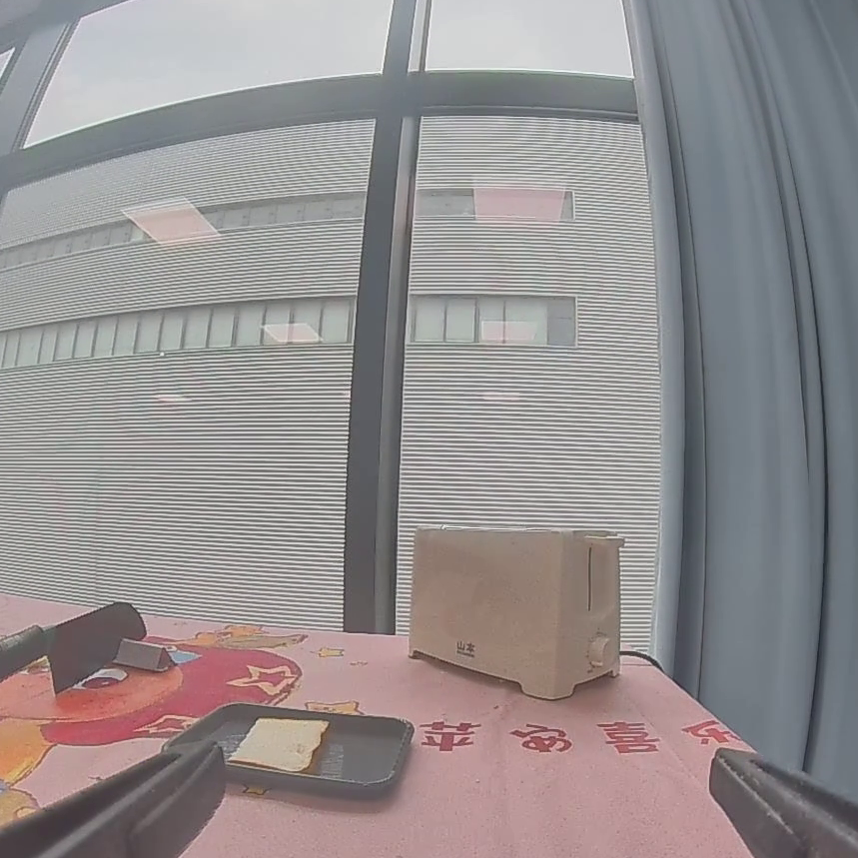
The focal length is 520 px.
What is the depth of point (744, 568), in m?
0.794
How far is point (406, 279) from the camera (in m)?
1.071
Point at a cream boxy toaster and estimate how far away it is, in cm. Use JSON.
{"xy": [520, 608], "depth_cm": 50.3}
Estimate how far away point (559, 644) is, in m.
0.477
